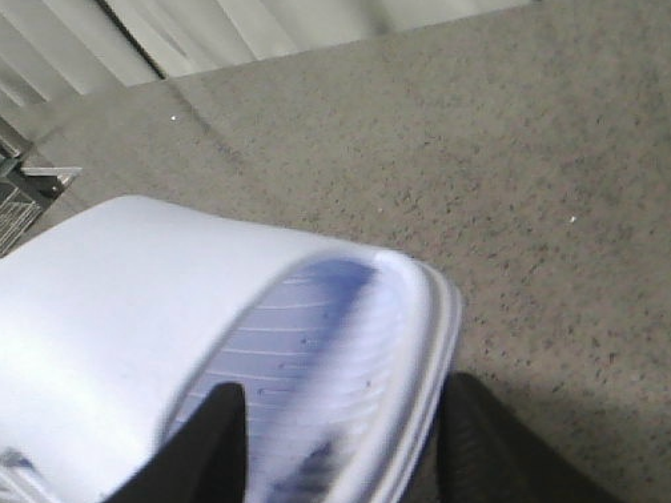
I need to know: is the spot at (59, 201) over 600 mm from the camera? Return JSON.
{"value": true}
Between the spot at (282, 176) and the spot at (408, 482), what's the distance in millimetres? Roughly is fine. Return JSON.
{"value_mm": 486}
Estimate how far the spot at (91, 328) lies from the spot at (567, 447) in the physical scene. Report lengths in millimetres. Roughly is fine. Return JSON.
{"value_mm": 214}
